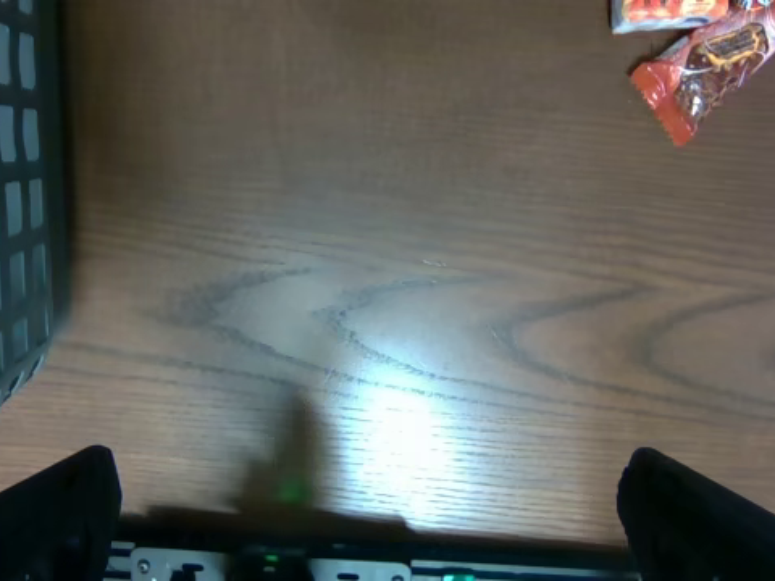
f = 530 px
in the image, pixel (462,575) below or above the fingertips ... below
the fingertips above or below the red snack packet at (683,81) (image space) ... below
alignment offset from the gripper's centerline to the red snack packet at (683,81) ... 0.182 m to the right, 0.050 m up
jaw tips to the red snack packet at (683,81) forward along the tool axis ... 0.249 m
